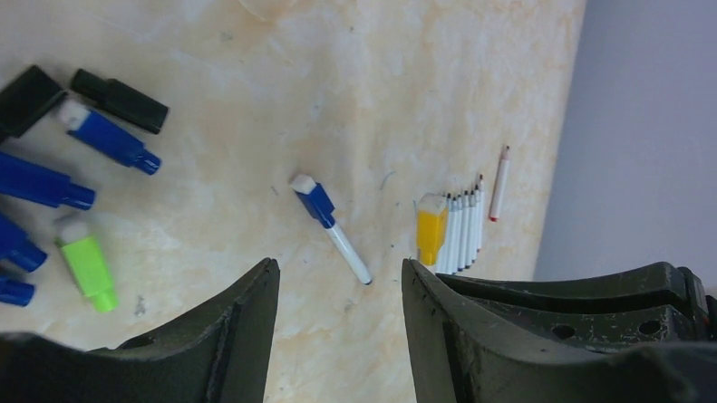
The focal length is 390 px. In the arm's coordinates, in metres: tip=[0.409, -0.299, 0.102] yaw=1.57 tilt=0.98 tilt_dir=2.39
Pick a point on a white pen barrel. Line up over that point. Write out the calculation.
White pen barrel: pixel (336, 235)
Going straight down, the gripper lands at: (225, 229)
Error right in the picture ≈ 0.076 m
Error up in the picture ≈ -0.016 m
Picture right, in the arm's axes = (cos(yaw), sin(yaw)) = (cos(1.57), sin(1.57)) = (0.001, 1.000)
Picture up, in the arm's axes = (-sin(yaw), cos(yaw)) = (-1.000, 0.001)
Move = error right · picture right + error up · picture up = 0.076 · (0.001, 1.000) + (-0.016) · (-1.000, 0.001) = (0.016, 0.076) m
Goal = tip + move = (0.409, -0.299) + (0.016, 0.076) = (0.425, -0.223) m
Distance to move = √(0.016² + 0.076²) = 0.078 m
Lined up to begin with (within 0.02 m)? 0.078 ≥ 0.02, so no
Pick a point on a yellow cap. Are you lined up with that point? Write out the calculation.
Yellow cap: pixel (432, 204)
Going straight down, the gripper lands at: (225, 229)
Error right in the picture ≈ 0.074 m
Error up in the picture ≈ 0.014 m
Picture right, in the arm's axes = (cos(yaw), sin(yaw)) = (cos(1.57), sin(1.57)) = (0.001, 1.000)
Picture up, in the arm's axes = (-sin(yaw), cos(yaw)) = (-1.000, 0.001)
Move = error right · picture right + error up · picture up = 0.074 · (0.001, 1.000) + 0.014 · (-1.000, 0.001) = (-0.014, 0.074) m
Goal = tip + move = (0.409, -0.299) + (-0.014, 0.074) = (0.395, -0.225) m
Distance to move = √((-0.014)² + 0.074²) = 0.075 m
Lined up (within 0.02 m)? 0.075 ≥ 0.02, so no
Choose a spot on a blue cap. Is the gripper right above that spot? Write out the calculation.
Blue cap: pixel (14, 177)
Going straight down, the gripper lands at: (225, 229)
Error right in the picture ≈ -0.085 m
Error up in the picture ≈ 0.036 m
Picture right, in the arm's axes = (cos(yaw), sin(yaw)) = (cos(1.57), sin(1.57)) = (0.001, 1.000)
Picture up, in the arm's axes = (-sin(yaw), cos(yaw)) = (-1.000, 0.001)
Move = error right · picture right + error up · picture up = -0.085 · (0.001, 1.000) + 0.036 · (-1.000, 0.001) = (-0.036, -0.085) m
Goal = tip + move = (0.409, -0.299) + (-0.036, -0.085) = (0.373, -0.384) m
Distance to move = √((-0.036)² + (-0.085)²) = 0.092 m
Lined up (within 0.02 m)? 0.092 ≥ 0.02, so no
